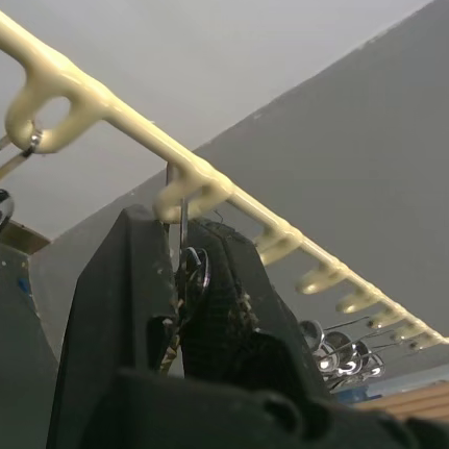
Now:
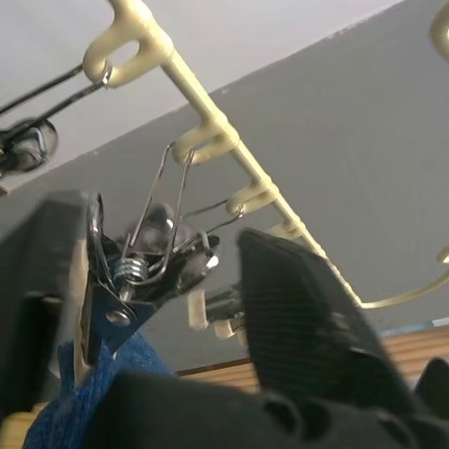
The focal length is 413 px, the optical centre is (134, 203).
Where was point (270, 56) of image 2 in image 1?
[301, 75]
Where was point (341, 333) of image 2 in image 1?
on the gripper
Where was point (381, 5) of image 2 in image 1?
[416, 6]
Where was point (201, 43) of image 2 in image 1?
[228, 72]
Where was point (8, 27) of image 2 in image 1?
hidden
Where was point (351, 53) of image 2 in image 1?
[389, 60]
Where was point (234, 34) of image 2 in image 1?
[261, 59]
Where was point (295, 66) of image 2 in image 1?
[329, 81]
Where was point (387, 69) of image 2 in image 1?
[432, 70]
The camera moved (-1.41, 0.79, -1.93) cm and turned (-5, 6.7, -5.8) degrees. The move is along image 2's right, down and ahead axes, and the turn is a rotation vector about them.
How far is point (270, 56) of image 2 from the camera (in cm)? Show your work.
In image 1: (301, 75)
Lens distortion: small
Corrected for the turn = (301, 75) rotated by (5, -6.7, 5.8) degrees = (265, 56)
Parallax in x = 265 - 270 = -5 px, too small to triangulate
Depth by eye: about 81.6 cm
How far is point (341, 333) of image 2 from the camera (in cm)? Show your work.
In image 1: it moves with the camera, so can't triangulate
Depth by eye: about 6.9 cm
